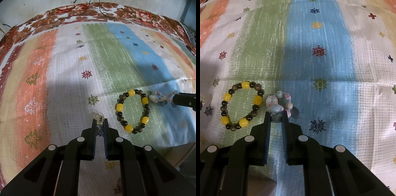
The distance between the lens and the spot at pixel [335, 22] is 0.201 m.
Taking depth into account, the spot at pixel [247, 118] and the spot at pixel [207, 96] are 0.103 m apart.
The camera is separated from the spot at pixel [348, 21] by 0.200 m.
Measured from the camera, the spot at pixel [321, 114] is 0.165 m away.
The segment joining the spot at pixel [209, 36] and the spot at pixel [348, 21] has a length of 0.347 m.
